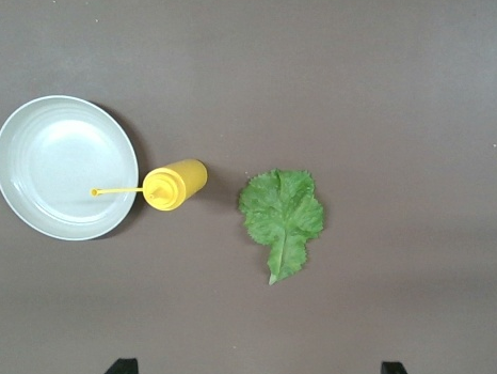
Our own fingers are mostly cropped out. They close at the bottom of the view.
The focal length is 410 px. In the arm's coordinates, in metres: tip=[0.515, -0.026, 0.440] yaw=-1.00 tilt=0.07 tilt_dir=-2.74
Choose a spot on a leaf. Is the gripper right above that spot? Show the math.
Leaf: pixel (282, 211)
Where the gripper would land: (283, 206)
Error right in the image ≈ -0.002 m
Error up in the image ≈ -0.006 m
Image right, in the arm's axes = (cos(yaw), sin(yaw)) = (cos(-1.00), sin(-1.00)) = (0.540, -0.841)
Image up, in the arm's axes = (-sin(yaw), cos(yaw)) = (0.841, 0.540)
Move = error right · image right + error up · image up = -0.002 · (0.540, -0.841) + (-0.006) · (0.841, 0.540) = (-0.006, -0.002) m
New position = tip + move = (0.515, -0.026) + (-0.006, -0.002) = (0.509, -0.028) m
Distance to move = √((-0.006)² + (-0.002)²) = 0.006 m
Lined up (within 0.02 m)? 0.006 < 0.02, so yes
